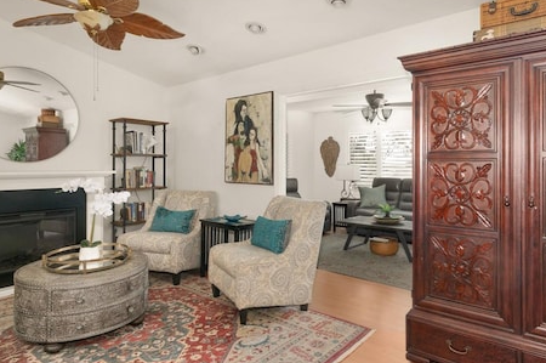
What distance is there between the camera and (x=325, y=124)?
25.4 ft

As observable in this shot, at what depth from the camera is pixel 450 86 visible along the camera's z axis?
2.19m

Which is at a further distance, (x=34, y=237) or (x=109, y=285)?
(x=34, y=237)

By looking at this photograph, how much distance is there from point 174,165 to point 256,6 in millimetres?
3114

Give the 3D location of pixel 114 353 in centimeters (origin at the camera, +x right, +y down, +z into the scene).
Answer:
(-107, 116, 260)

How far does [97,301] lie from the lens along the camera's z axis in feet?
8.71

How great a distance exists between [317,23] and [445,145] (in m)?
1.66

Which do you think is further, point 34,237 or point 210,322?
point 34,237

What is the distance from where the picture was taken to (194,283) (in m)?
4.05

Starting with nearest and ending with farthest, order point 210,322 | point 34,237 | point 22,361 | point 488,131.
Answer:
point 488,131, point 22,361, point 210,322, point 34,237

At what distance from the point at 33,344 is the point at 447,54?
3450 millimetres

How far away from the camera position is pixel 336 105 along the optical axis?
6.67 m

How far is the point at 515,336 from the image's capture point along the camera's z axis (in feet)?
6.65

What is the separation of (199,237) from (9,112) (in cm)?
248

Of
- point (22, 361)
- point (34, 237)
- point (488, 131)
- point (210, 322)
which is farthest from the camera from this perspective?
point (34, 237)

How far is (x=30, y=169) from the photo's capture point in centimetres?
421

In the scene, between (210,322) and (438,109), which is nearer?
(438,109)

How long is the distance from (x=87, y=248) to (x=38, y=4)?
2.41 metres

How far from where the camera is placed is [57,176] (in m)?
4.24

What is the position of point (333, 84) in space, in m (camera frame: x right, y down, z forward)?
(0.63, -1.02, 3.65)

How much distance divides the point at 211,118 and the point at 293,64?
4.91ft

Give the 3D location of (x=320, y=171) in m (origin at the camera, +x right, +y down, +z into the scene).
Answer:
(1.06, -0.23, 7.78)

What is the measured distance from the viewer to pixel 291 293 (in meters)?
3.13
